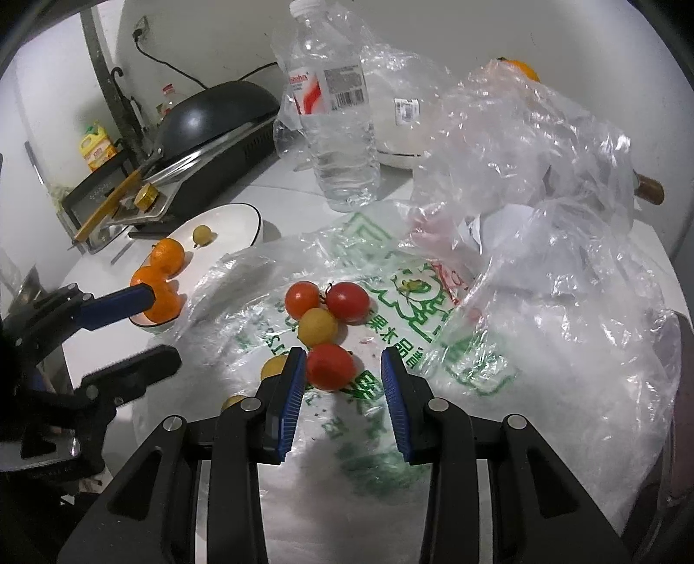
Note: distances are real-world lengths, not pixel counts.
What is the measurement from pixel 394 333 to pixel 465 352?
0.047 meters

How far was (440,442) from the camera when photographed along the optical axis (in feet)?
0.204

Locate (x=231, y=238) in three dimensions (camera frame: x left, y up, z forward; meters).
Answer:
(0.126, 0.051, 0.279)

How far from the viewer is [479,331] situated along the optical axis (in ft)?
0.460

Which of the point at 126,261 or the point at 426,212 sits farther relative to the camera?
the point at 126,261

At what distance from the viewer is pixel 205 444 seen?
0.062m

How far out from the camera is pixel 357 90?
186mm

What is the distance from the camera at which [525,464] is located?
0.151 ft

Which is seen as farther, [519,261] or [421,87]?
[421,87]

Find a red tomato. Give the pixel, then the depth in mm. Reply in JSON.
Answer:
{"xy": [331, 366], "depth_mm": 137}

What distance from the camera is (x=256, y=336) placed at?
18.9 cm

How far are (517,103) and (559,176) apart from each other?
0.158 ft

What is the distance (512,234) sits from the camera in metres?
0.125

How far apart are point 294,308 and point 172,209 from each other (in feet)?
0.853

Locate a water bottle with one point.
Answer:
(333, 113)

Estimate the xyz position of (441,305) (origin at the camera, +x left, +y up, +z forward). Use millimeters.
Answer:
(-65, -15, 169)

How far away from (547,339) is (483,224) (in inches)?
3.09

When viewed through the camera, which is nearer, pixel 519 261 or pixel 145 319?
pixel 519 261

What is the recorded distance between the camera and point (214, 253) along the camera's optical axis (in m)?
0.269
